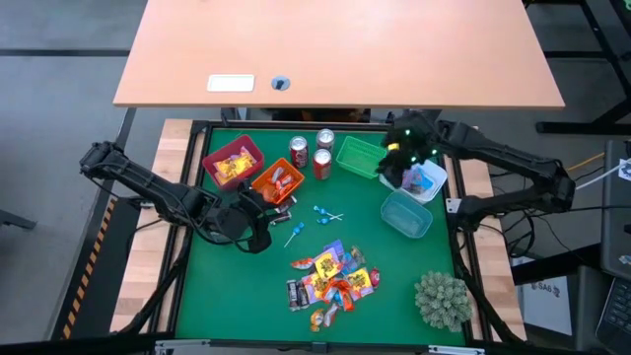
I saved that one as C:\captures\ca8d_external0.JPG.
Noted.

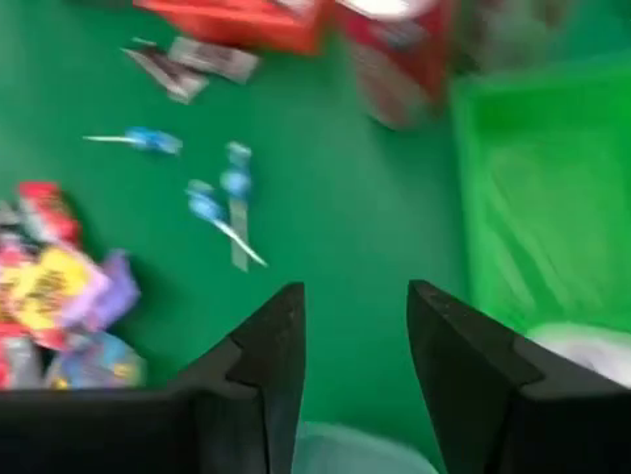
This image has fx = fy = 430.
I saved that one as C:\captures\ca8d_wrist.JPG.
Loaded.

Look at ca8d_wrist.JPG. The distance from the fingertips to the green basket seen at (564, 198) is 237 millimeters.
